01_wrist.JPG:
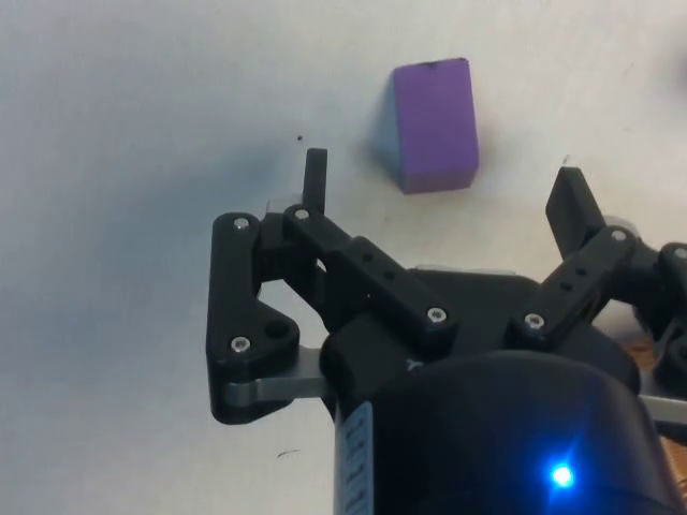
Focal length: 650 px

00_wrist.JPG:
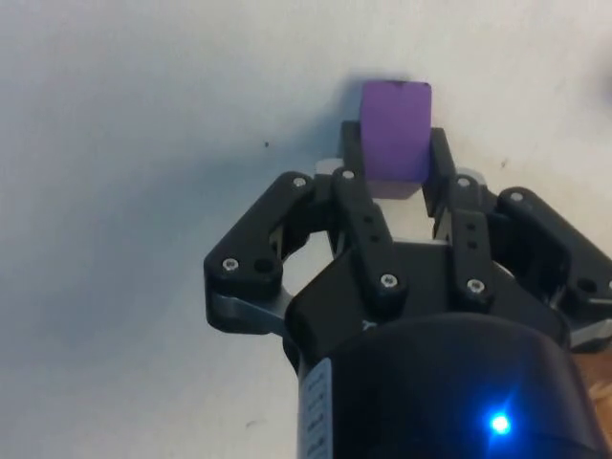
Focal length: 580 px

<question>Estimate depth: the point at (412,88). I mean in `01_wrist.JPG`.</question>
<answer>250 millimetres</answer>
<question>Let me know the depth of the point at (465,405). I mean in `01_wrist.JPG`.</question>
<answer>109 millimetres</answer>
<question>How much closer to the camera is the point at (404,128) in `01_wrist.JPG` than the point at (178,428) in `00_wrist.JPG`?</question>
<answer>161 millimetres</answer>
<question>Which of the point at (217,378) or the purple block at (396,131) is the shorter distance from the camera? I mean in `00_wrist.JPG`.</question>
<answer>The purple block at (396,131)</answer>
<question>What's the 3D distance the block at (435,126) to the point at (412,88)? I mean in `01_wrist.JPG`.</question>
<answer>17 millimetres</answer>
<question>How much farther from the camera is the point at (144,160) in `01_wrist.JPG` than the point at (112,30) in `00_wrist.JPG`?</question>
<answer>41 millimetres</answer>
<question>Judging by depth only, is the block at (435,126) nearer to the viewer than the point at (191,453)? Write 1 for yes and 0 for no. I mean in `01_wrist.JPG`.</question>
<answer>1</answer>
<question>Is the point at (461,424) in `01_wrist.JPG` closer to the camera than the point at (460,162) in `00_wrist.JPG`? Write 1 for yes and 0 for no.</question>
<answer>1</answer>
